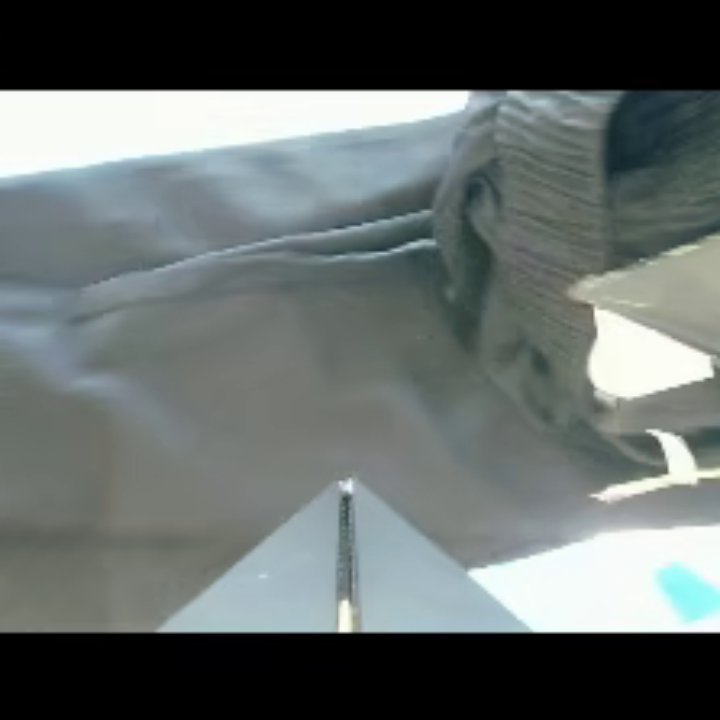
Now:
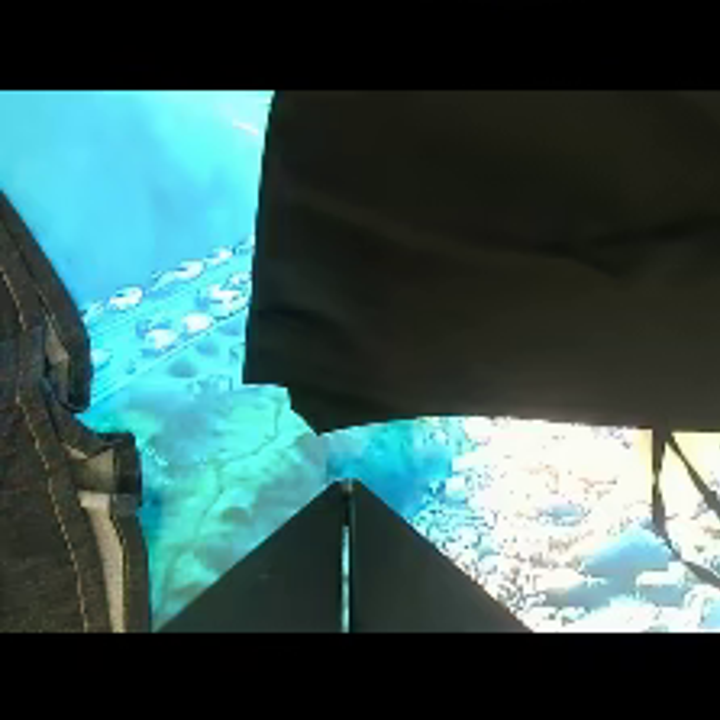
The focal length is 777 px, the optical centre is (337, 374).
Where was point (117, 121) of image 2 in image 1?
out of view
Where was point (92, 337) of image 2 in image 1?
out of view
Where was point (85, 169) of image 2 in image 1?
out of view
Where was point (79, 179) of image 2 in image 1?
out of view
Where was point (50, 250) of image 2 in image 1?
out of view
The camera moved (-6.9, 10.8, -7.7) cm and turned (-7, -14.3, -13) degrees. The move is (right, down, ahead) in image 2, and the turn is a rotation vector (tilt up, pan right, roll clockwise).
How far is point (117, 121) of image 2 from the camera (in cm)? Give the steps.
Same point in image 1: out of view, so can't triangulate
Estimated depth ~ 47.5 cm
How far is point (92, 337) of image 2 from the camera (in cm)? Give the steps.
Same point in image 1: out of view, so can't triangulate
Estimated depth ~ 47.5 cm
